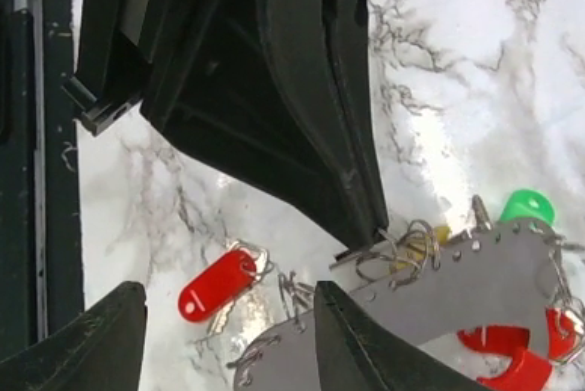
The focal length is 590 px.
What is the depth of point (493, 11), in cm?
32.1
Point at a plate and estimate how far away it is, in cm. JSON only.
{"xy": [444, 307], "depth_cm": 22.9}
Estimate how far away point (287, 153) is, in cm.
17.9
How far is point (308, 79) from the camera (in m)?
0.149
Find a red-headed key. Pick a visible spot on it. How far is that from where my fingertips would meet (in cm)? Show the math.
Where the fingertips would meet: pixel (227, 296), depth: about 14.9 cm
Red-headed key: pixel (219, 283), depth: about 31.4 cm
Forward = object depth - fingertip depth = 31.4 - 14.9 = 16.5 cm
Right of the fingertips: about -1.1 cm
Down from the fingertips: about 1.5 cm
Distance = sqrt(forward^2 + right^2 + down^2) = sqrt(16.5^2 + (-1.1)^2 + 1.5^2) = 16.6 cm
